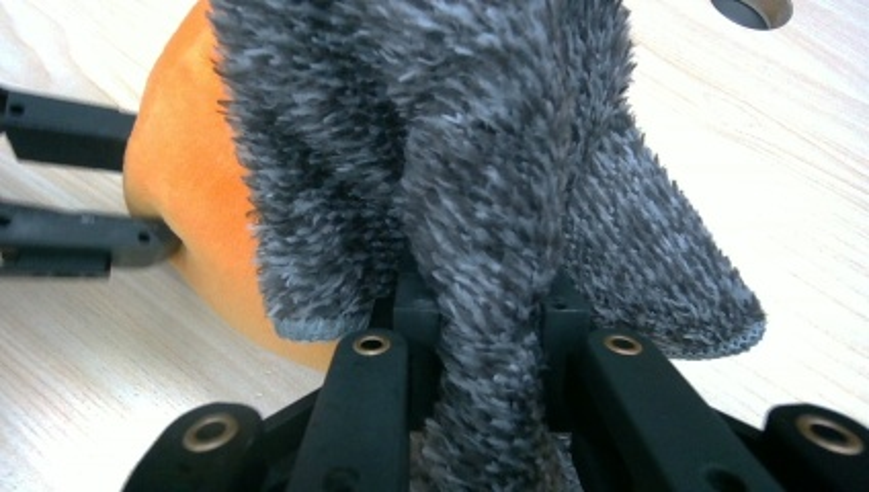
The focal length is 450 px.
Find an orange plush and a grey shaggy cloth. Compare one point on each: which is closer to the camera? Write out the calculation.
Orange plush: pixel (185, 189), depth ≈ 11.9 cm
Grey shaggy cloth: pixel (429, 117), depth ≈ 7.0 cm
Depths: 7.0 < 11.9
Closer to the camera: grey shaggy cloth
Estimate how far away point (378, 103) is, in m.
0.078
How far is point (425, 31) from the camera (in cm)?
6.4
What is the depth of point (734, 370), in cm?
17.7
